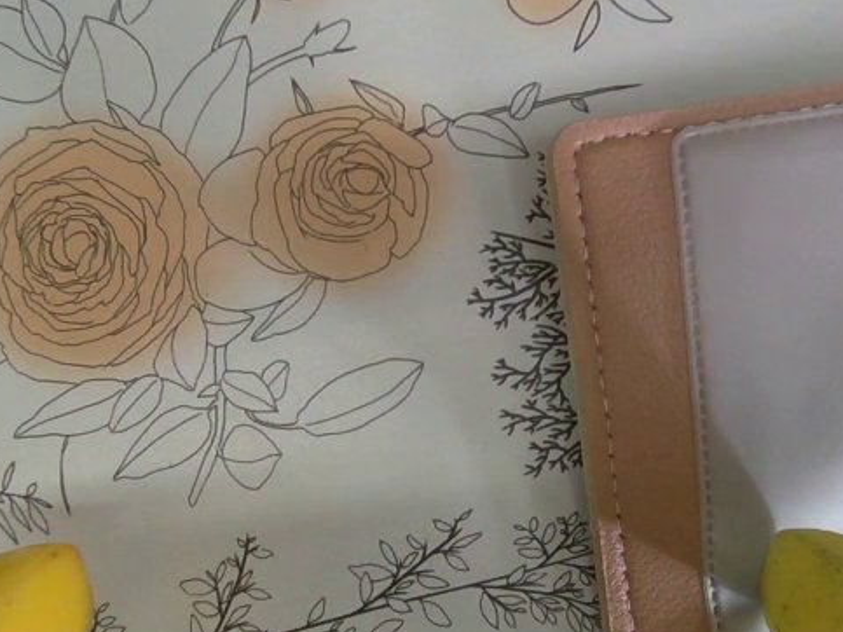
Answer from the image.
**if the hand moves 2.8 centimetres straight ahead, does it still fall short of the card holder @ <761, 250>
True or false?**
false

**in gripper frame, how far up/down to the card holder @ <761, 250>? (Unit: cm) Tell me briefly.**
Go 4 centimetres up.

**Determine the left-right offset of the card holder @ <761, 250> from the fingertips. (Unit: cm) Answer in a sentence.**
In the left-right direction, the card holder @ <761, 250> is displaced from the claw by 5 centimetres right.

